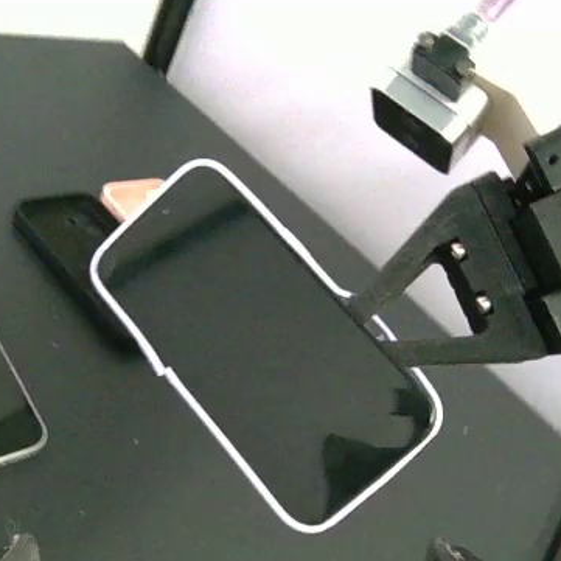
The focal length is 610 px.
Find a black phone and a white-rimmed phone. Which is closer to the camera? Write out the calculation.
Black phone: pixel (66, 227), depth: about 46.2 cm
White-rimmed phone: pixel (229, 305), depth: about 24.2 cm
Depths: 24.2 < 46.2
Closer to the camera: white-rimmed phone
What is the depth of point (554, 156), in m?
0.185
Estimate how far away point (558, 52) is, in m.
0.534
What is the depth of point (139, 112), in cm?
64.6
